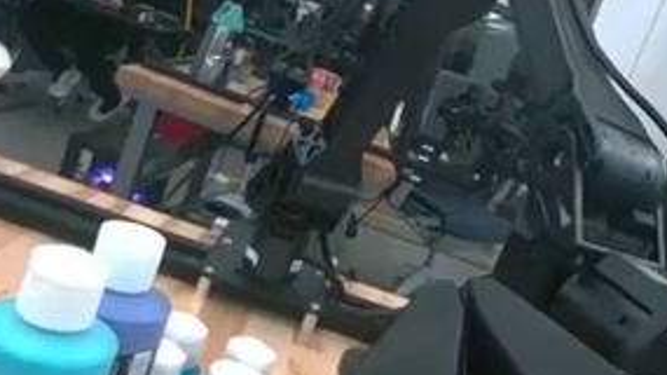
In this picture, how far from the camera is pixel (120,373)? Spell it out.
thirty-two centimetres
How much distance lies between pixel (120,373) and pixel (200,280), point to point? Spell it out.
forty-two centimetres
which one closer to camera, pixel (546,41) or pixel (146,12)?
pixel (546,41)
